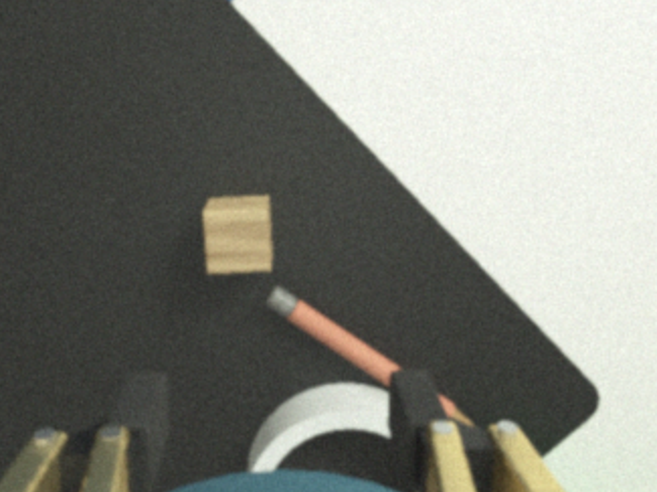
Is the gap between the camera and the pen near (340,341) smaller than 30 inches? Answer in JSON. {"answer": true}
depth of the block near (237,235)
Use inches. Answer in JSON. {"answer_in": 10.6}
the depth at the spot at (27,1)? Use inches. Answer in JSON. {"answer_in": 10.3}
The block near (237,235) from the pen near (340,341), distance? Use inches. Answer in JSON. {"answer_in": 2.8}
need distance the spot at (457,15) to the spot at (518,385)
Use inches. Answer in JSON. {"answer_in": 6.9}
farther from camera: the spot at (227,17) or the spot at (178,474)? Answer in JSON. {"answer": "spot at (178,474)"}
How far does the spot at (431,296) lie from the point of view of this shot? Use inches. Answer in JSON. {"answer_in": 12.3}
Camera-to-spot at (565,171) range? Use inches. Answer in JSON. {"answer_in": 11.8}
